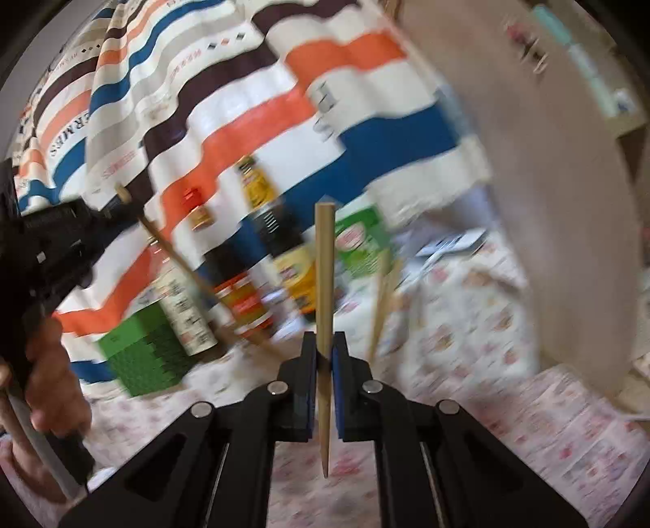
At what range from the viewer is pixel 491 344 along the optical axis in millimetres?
296

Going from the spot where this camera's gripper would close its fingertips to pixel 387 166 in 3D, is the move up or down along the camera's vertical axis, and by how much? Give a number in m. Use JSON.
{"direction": "up", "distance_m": 0.146}

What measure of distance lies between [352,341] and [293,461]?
186 mm

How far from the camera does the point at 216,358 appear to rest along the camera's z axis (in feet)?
1.17

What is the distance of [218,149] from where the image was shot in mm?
311

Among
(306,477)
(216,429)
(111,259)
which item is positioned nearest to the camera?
(216,429)

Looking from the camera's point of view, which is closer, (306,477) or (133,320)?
(306,477)

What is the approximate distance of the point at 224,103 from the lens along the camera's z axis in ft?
0.95

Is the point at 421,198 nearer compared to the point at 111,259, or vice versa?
the point at 421,198

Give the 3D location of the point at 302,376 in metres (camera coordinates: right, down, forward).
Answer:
(-0.007, 0.038, 0.086)

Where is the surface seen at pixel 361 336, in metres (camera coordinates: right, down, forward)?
(0.047, 0.077, 0.300)

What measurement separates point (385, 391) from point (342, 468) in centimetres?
23.7

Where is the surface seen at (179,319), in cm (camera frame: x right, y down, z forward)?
(-23.2, 7.3, 34.9)

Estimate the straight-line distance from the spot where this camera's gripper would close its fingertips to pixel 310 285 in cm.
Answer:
18.5

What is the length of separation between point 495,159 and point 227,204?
0.37 metres

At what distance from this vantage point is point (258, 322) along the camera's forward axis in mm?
345

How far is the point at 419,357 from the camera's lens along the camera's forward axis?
0.30m

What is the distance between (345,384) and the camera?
0.08m

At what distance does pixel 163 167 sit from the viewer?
1.087 feet

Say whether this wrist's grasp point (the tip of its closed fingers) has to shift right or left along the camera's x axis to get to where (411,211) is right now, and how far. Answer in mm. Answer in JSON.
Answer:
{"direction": "right", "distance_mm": 89}

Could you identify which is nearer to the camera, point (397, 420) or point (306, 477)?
point (397, 420)

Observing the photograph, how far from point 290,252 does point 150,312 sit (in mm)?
257

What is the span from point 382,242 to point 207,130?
0.998ft

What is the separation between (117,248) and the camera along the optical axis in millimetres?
357

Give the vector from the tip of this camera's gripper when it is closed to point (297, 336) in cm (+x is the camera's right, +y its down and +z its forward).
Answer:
(-3.4, 4.3, 18.2)

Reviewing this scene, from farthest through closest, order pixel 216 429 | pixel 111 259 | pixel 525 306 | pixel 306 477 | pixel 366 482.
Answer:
pixel 111 259
pixel 525 306
pixel 306 477
pixel 366 482
pixel 216 429
